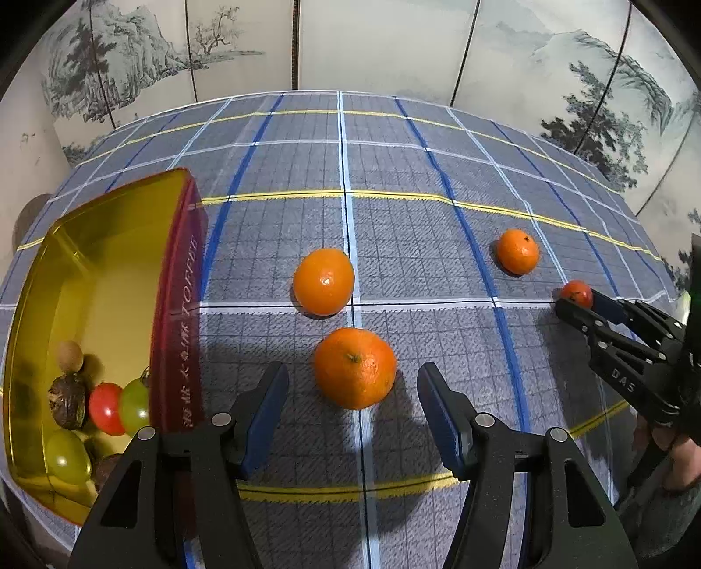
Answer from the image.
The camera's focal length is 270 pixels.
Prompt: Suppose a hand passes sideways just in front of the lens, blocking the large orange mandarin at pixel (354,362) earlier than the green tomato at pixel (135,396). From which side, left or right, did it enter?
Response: right

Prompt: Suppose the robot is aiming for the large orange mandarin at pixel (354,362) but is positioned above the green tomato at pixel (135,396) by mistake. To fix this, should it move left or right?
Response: right

